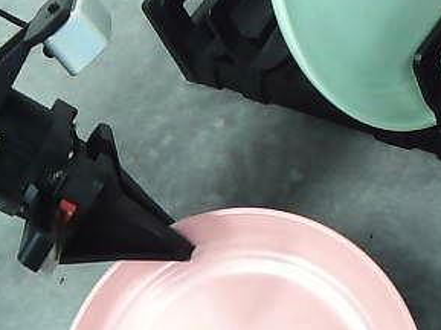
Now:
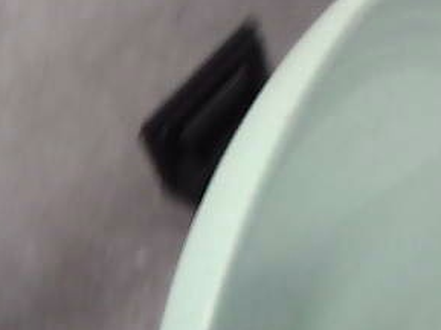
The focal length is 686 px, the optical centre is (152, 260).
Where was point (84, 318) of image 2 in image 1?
hidden
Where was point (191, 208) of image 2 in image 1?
[212, 90]
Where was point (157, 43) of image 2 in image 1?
out of view
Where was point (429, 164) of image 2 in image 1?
out of view
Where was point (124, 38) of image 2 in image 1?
out of view
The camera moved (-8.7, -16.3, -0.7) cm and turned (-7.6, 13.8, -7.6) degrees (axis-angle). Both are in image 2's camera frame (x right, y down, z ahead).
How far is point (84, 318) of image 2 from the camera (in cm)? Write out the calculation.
Same point in image 1: hidden, so can't triangulate
Depth by eye ~ 49.7 cm
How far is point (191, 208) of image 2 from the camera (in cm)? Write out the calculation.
Same point in image 1: (212, 90)
Lens distortion: small
With the camera's turn undone = (212, 90) rotated by (7.6, -13.8, 7.6) degrees = (75, -13)
Shift in y = -13 - 208 = -221 px
Pixels from centre = -13 - 260 = -273 px
Depth = (focal length * move down - pixels from centre * move ahead) / shift = (686 * (-16.3) - (-273) * (-0.7)) / (-221) = (-11181.8 - 191.1) / (-221) = -11372.9 / (-221) = 51.5 cm
